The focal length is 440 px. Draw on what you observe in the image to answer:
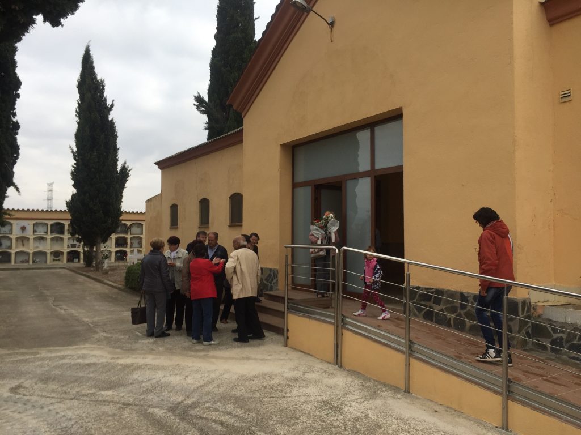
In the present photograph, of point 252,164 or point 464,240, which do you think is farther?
point 252,164

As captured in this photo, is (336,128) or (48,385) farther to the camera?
(336,128)

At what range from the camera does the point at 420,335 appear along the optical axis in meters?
5.18

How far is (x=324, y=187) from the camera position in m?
9.20

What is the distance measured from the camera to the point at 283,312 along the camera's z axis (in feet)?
24.6

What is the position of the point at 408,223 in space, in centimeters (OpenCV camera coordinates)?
(179, 9, 667)

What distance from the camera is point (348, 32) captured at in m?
7.97

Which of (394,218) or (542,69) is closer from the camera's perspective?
(542,69)

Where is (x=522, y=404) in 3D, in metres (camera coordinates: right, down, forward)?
(1.92, 1.56, 3.65)

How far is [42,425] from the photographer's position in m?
3.88

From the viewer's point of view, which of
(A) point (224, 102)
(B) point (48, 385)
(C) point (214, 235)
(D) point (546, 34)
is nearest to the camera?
(B) point (48, 385)

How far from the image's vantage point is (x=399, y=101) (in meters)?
6.89

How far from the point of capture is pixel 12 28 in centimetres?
836

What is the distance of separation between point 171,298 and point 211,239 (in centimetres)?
138

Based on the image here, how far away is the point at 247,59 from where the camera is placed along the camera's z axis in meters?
20.3

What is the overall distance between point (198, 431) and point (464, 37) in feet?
19.0

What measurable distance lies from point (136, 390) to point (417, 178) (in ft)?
15.3

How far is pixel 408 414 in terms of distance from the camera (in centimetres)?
405

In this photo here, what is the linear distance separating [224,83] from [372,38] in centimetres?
1398

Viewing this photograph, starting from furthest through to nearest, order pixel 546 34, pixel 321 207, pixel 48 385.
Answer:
pixel 321 207
pixel 546 34
pixel 48 385

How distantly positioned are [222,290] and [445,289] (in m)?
3.83

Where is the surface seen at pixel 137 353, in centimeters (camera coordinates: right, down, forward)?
(-219, 195, 630)

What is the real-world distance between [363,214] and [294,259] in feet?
7.69
